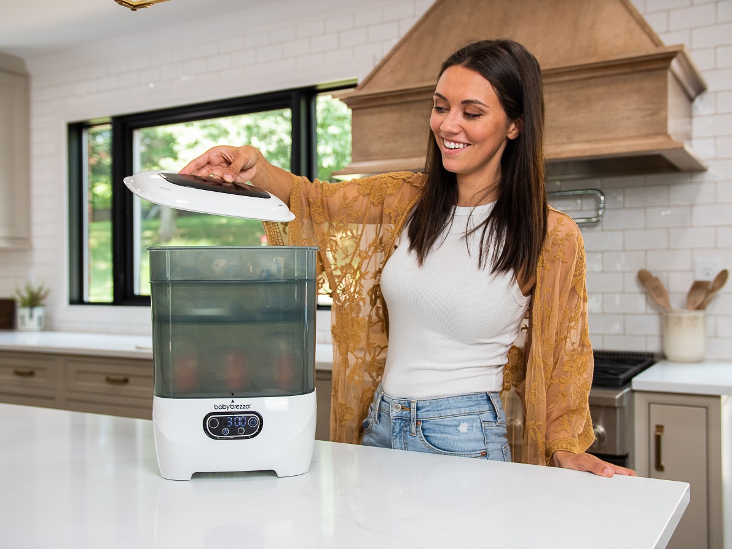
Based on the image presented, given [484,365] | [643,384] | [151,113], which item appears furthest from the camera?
[151,113]

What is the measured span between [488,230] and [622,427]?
947 millimetres

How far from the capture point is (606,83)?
209 cm

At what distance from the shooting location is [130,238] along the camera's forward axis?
384 cm

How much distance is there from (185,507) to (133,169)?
332 cm

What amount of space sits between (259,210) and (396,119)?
1549 millimetres

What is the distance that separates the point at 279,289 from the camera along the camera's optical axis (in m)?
1.00

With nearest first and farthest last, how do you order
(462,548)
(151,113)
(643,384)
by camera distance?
1. (462,548)
2. (643,384)
3. (151,113)

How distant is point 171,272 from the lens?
3.22ft

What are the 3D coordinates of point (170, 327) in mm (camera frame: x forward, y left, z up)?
(983, 277, -76)

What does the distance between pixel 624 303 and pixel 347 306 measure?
55.8 inches

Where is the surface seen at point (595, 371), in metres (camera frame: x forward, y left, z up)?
(2.09, -0.69, -0.29)

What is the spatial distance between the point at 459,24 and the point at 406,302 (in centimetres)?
143

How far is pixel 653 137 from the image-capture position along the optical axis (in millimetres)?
2015

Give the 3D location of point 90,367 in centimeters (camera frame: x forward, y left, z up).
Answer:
(304, 121, -41)

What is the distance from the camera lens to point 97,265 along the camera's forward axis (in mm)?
3967

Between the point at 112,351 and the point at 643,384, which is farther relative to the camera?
the point at 112,351

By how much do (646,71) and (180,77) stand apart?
2.38 m

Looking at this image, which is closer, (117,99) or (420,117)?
(420,117)

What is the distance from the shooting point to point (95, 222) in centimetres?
398

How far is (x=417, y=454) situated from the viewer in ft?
3.58

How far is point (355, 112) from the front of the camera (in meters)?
2.55

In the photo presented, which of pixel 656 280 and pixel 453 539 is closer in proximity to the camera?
pixel 453 539
